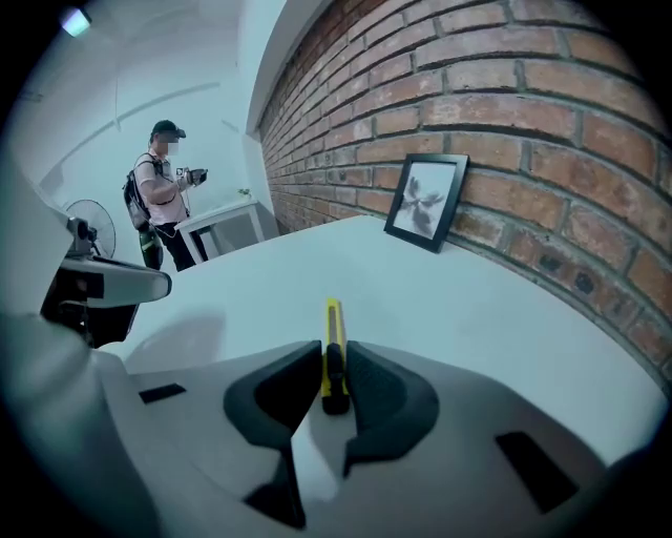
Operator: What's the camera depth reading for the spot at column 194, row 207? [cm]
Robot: approximately 130.6 centimetres
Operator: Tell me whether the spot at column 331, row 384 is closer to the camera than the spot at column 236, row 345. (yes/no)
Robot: yes
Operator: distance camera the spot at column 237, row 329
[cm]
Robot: approximately 13.9 centimetres
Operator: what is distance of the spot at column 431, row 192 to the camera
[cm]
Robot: approximately 21.6 centimetres
